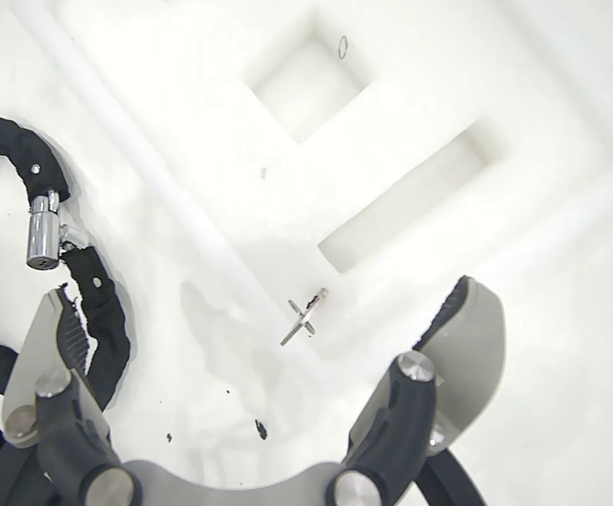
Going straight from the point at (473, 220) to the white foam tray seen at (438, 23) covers 9.7 cm.
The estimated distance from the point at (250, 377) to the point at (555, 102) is 23.0 cm.
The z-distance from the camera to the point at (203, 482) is 22.8 cm.
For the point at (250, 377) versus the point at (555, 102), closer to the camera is the point at (555, 102).
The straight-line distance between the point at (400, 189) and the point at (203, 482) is 24.8 cm.
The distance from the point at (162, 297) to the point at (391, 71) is 19.5 cm.
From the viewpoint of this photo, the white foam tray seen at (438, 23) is 17.1 cm away.
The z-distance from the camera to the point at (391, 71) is 17.5 cm.
